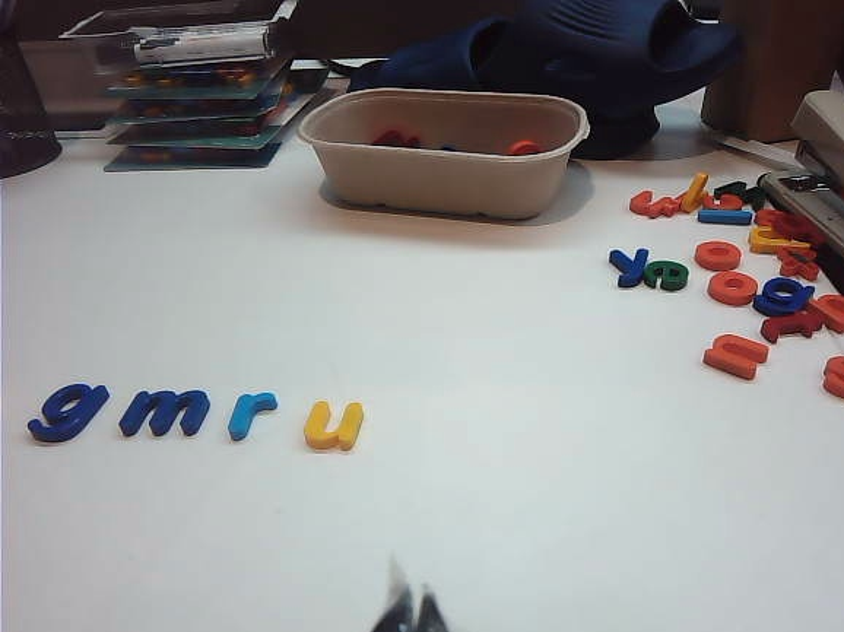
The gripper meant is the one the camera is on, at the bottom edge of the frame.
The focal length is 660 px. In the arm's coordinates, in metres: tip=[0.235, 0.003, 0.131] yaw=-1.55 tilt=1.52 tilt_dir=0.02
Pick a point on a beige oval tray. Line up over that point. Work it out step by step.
Beige oval tray: pixel (440, 162)
Spot straight below the gripper: below the picture
Error right in the picture: about -0.021 m
Error up in the picture: about 0.339 m
Picture right, in the arm's axes = (cos(yaw), sin(yaw)) = (cos(-1.55), sin(-1.55)) = (0.021, -1.000)
Picture up, in the arm's axes = (-sin(yaw), cos(yaw)) = (1.000, 0.021)
Move = error right * picture right + error up * picture up = -0.021 * (0.021, -1.000) + 0.339 * (1.000, 0.021) = (0.339, 0.028) m
New position = tip + move = (0.235, 0.003) + (0.339, 0.028) = (0.574, 0.031) m
Length of the move = sqrt(0.339^2 + 0.028^2) = 0.340 m
Lined up before moving (within 0.02 m)? 0.340 >= 0.02, so no
